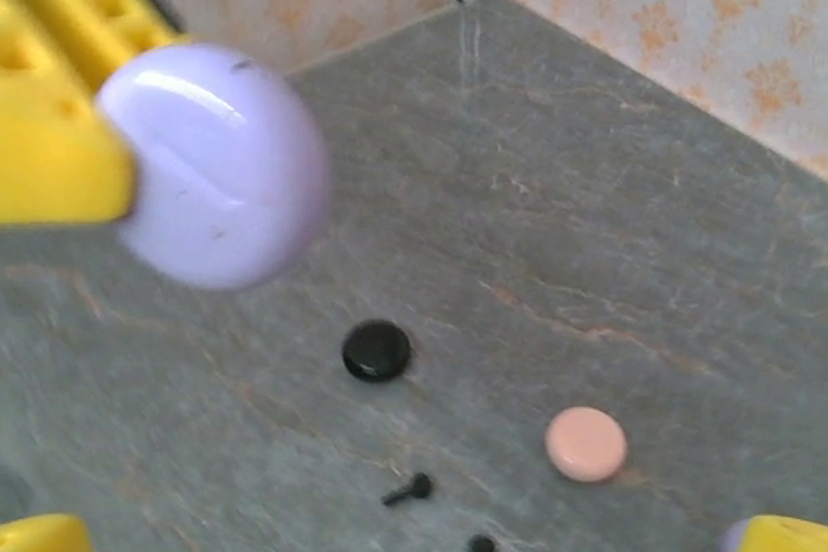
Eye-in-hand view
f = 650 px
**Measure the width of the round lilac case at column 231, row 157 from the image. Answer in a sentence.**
The real-world width of the round lilac case at column 231, row 157 is close to 3.6 cm.

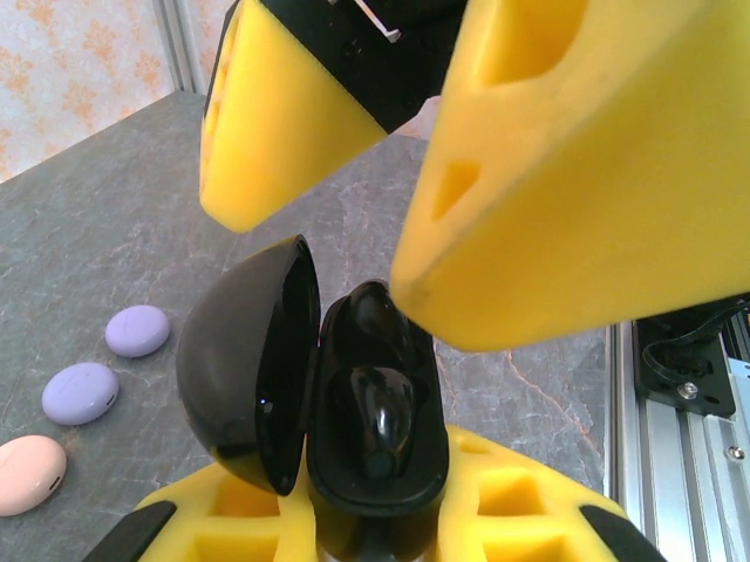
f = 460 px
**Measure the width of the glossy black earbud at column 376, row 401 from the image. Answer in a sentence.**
The real-world width of the glossy black earbud at column 376, row 401 is close to 1.0 cm.

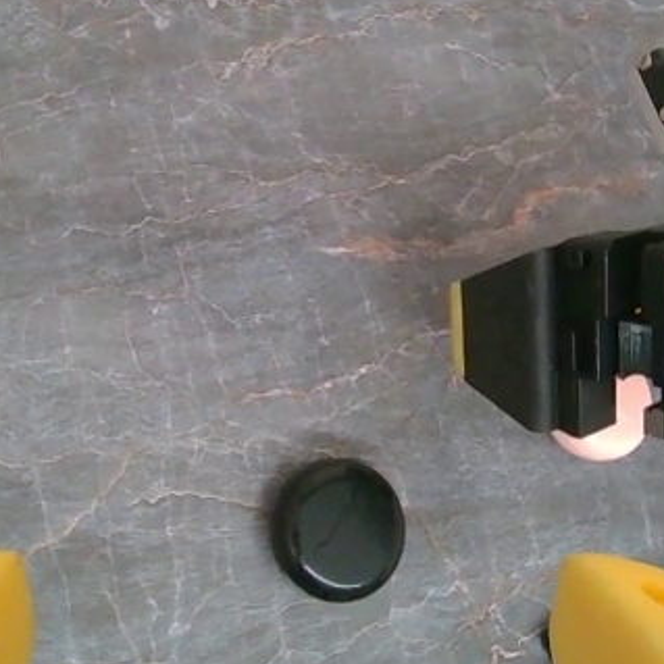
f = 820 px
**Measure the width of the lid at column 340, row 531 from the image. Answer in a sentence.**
The real-world width of the lid at column 340, row 531 is close to 4.8 cm.

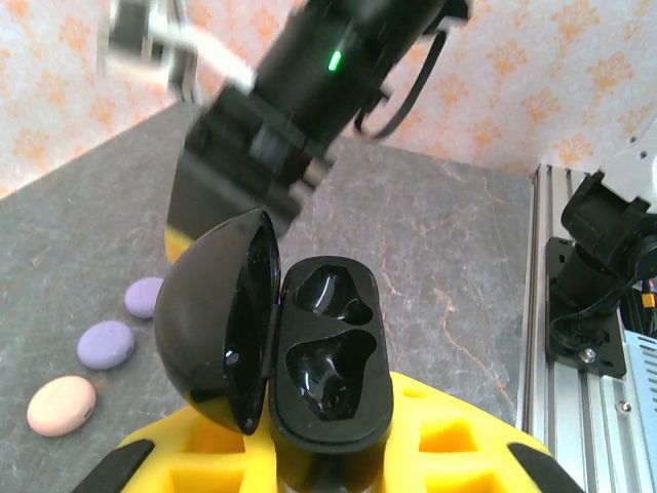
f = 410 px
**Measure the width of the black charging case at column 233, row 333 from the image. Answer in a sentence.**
The real-world width of the black charging case at column 233, row 333 is close to 4.1 cm.

